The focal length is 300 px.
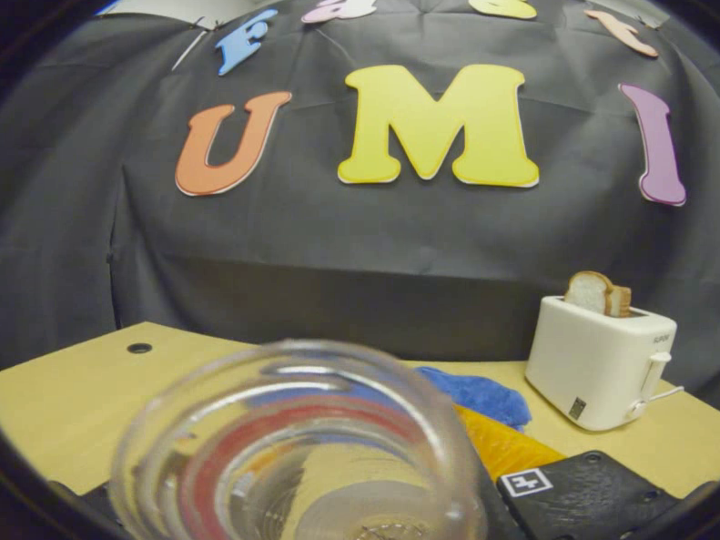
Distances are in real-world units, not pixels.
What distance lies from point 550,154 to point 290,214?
0.510 meters

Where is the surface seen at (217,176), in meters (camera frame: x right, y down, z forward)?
(-0.310, -0.238, 0.575)

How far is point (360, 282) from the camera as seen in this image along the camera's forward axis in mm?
538

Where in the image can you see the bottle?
(297, 472)

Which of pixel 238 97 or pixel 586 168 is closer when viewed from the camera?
pixel 586 168

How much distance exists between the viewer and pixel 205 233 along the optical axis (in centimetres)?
57.5

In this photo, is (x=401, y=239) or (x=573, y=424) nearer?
(x=573, y=424)

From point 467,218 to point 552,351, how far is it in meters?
0.287

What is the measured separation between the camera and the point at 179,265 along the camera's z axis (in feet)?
1.905

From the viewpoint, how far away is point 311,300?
0.557 metres

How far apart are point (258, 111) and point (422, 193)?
43.0cm

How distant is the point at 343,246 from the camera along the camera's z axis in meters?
0.542

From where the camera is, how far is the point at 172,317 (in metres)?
0.596

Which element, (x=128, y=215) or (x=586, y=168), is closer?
(x=586, y=168)

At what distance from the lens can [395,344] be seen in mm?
535

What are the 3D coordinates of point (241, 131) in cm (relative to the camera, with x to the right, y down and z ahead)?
(-26.5, -35.8, 57.2)

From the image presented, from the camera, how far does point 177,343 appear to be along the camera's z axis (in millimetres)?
490

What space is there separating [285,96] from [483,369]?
755 mm

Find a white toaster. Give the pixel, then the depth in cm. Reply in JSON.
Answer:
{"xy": [600, 360], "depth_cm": 25.1}
